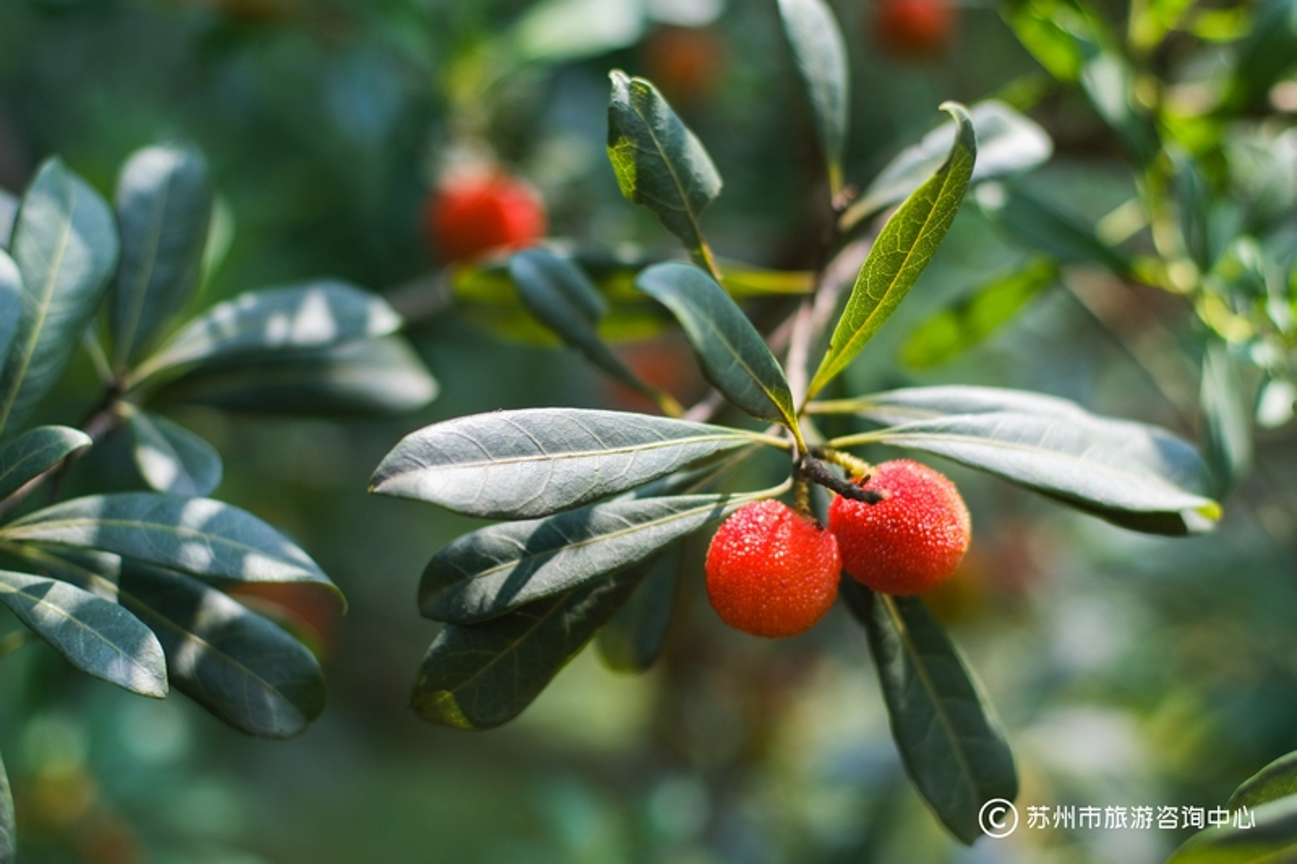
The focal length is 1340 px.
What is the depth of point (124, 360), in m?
0.316
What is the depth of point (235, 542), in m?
0.243
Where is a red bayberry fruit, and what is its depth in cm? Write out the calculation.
Position in the image: (902, 529)
Edge pixels: (842, 560), (962, 500)
Size in the image = sqrt((962 - 842)^2 + (560 - 500)^2) = 134 px
Real size ≈ 2.4 cm
Depth = focal length * real size / size in the image = 1340 * 2.4 / 134 = 24.0 cm
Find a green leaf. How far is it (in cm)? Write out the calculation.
Position in the image: (542, 457)
Edge pixels: (370, 480), (762, 438)
Size in the image = sqrt((762 - 370)^2 + (480 - 438)^2) = 394 px
Real size ≈ 6.6 cm
Depth = focal length * real size / size in the image = 1340 * 6.6 / 394 = 22.4 cm
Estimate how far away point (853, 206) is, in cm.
31.0
